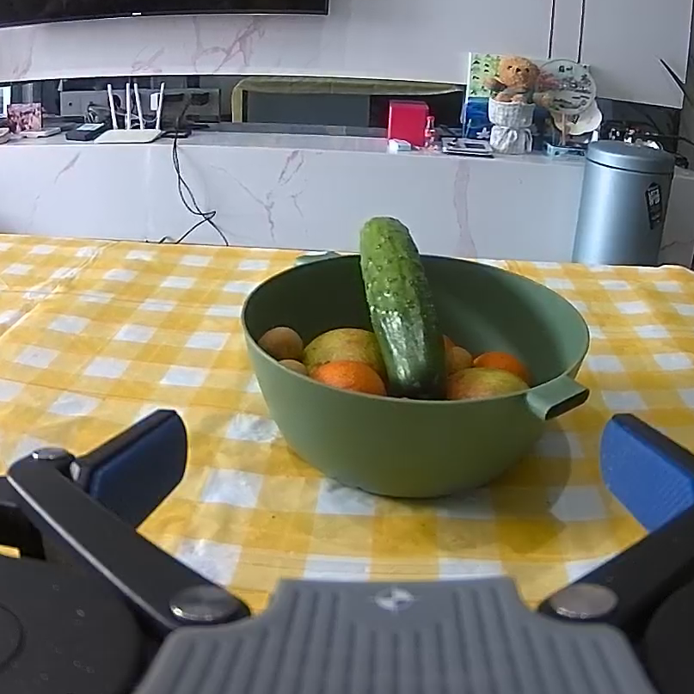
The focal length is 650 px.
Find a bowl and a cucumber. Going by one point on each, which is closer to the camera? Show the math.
Bowl: at (407, 451), depth: about 28.9 cm
Cucumber: at (402, 322), depth: about 34.7 cm
Comparison: 28.9 < 34.7
Answer: bowl
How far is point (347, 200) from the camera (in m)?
1.845
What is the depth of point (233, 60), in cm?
194.5
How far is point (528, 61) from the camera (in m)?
1.902
